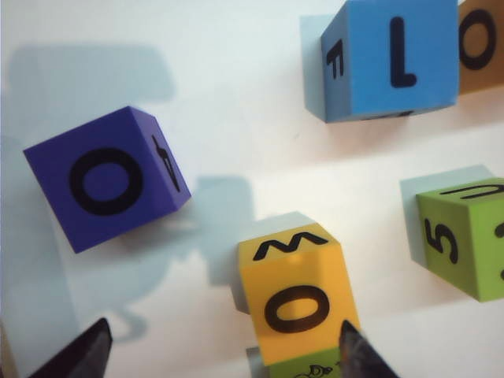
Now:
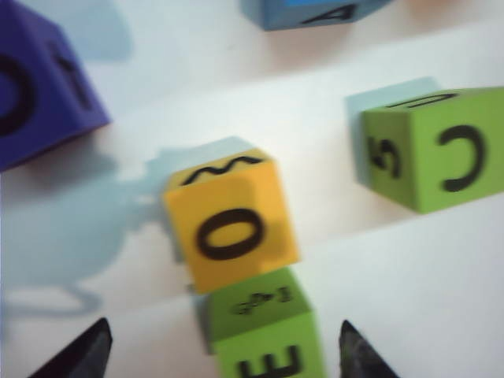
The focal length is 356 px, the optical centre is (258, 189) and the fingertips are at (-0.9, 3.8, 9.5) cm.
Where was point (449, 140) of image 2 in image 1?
out of view
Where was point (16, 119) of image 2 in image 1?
[124, 201]
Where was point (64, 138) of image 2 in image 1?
[161, 216]
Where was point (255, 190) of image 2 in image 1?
[321, 270]
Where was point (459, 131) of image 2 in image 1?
out of view
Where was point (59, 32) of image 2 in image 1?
[155, 123]
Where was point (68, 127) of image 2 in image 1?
[166, 207]
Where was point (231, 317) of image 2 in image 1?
out of view
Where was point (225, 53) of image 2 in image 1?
[290, 141]
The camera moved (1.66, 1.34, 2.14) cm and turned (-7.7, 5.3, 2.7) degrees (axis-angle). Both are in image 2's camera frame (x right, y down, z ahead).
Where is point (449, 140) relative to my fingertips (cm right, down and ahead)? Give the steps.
Same point in image 1: out of view, so can't triangulate
Depth by eye ≈ 16.4 cm
Right of the camera = (x - centre x) * depth / focal length = (449 - 258) * 16.4 / 356 = 8.8 cm
Down from the camera = (y - centre y) * depth / focal length = (140 - 189) * 16.4 / 356 = -2.3 cm
Offset = (right, down, depth) - fingertips = (8.8, -2.3, 16.4) - (-0.9, 3.8, 9.5) = (9.7, -6.1, 6.9) cm
Is that point where the fingertips would close? no
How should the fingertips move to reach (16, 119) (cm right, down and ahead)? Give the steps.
Same point in image 1: (124, 201)
Lens distortion: small
With the camera's turn undone = (124, 201) rotated by (7.7, -5.3, -2.7) degrees = (84, 160)
Parallax in x = 84 - 16 = 68 px
Pixels from centre = 84 - 258 = -174 px
Depth = (focal length * move right - pixels from centre * move ahead) / parallax = (356 * 1.66 - (-174) * 2.14) / 68 = (590.96 - (-372.36)) / 68 = 963.32 / 68 = 14.2 cm
Right of the camera = (x - centre x) * depth / focal length = (16 - 258) * 14.2 / 356 = -9.7 cm
Down from the camera = (y - centre y) * depth / focal length = (119 - 189) * 14.2 / 356 = -2.8 cm
Offset = (right, down, depth) - fingertips = (-9.7, -2.8, 14.2) - (-0.9, 3.8, 9.5) = (-8.8, -6.6, 4.7) cm
Is that point where the fingertips would close? no
